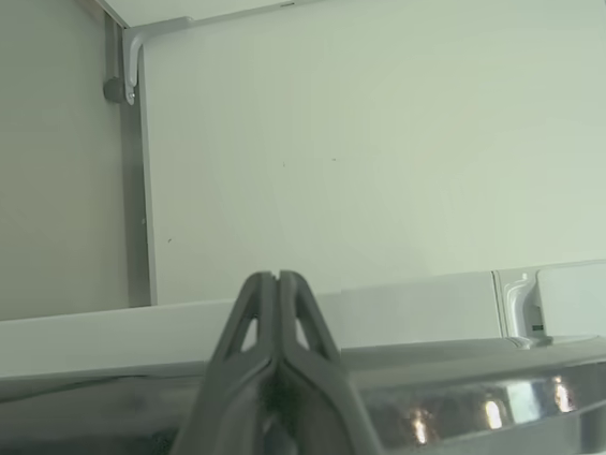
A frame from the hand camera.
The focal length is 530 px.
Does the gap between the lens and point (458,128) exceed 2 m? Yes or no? No
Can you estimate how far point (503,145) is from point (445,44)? 0.215 m
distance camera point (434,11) 0.980 m
